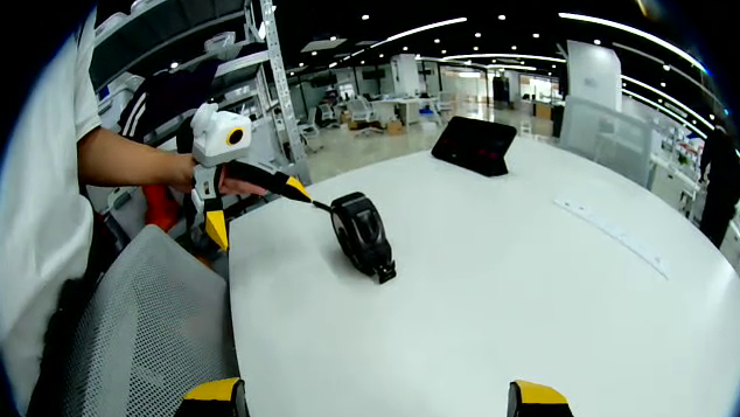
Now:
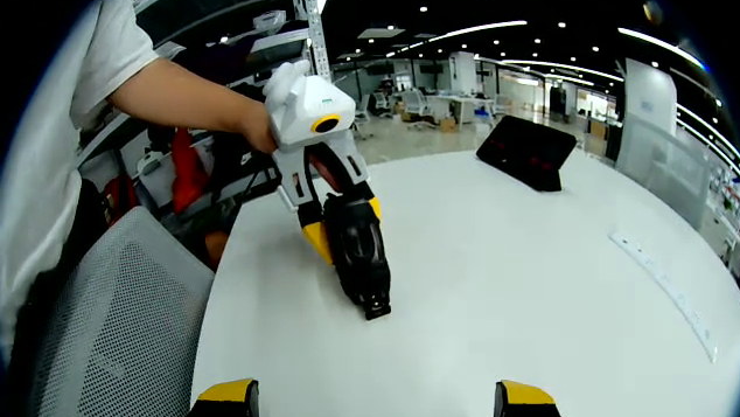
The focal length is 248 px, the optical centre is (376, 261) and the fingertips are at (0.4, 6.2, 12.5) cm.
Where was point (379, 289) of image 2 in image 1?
[385, 260]
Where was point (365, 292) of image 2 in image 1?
[375, 264]
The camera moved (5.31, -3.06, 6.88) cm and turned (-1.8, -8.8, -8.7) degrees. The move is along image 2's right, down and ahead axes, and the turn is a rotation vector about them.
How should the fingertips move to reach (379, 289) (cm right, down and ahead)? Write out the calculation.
Match in image 1: (385, 260)
Lens distortion: small
Without the rotation = (385, 260) rotated by (1.8, 8.8, 8.7) degrees = (424, 256)
Disparity in x = 424 - 379 = 45 px
Pixels from centre = 424 - 376 = 48 px
Depth = (focal length * move right - pixels from centre * move ahead) / disparity = (248 * 5.31 - 48 * 6.88) / 45 = (1316.88 - 330.24) / 45 = 986.64 / 45 = 21.9 cm
Right of the camera = (x - centre x) * depth / focal length = (379 - 376) * 21.9 / 248 = 0.3 cm
Down from the camera = (y - centre y) * depth / focal length = (289 - 261) * 21.9 / 248 = 2.5 cm
Offset = (right, down, depth) - fingertips = (0.3, 2.5, 21.9) - (0.4, 6.2, 12.5) = (-0.1, -3.7, 9.4) cm
Between the fingers? no
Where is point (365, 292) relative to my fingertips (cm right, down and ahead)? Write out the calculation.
Match in image 1: (375, 264)
Lens distortion: small
Without the rotation = (375, 264) rotated by (1.8, 8.8, 8.7) degrees = (413, 259)
Disparity in x = 413 - 365 = 48 px
Pixels from centre = 413 - 376 = 37 px
Depth = (focal length * move right - pixels from centre * move ahead) / disparity = (248 * 5.31 - 37 * 6.88) / 48 = (1316.88 - 254.56) / 48 = 1062.32 / 48 = 22.1 cm
Right of the camera = (x - centre x) * depth / focal length = (365 - 376) * 22.1 / 248 = -1.0 cm
Down from the camera = (y - centre y) * depth / focal length = (292 - 261) * 22.1 / 248 = 2.8 cm
Offset = (right, down, depth) - fingertips = (-1.0, 2.8, 22.1) - (0.4, 6.2, 12.5) = (-1.4, -3.4, 9.6) cm
Between the fingers? no
